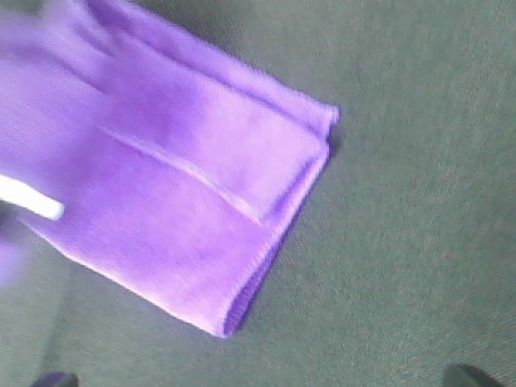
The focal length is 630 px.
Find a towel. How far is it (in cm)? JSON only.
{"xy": [156, 186], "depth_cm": 37.7}
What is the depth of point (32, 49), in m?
0.40
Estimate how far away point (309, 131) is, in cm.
34.9
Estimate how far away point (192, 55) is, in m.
0.37
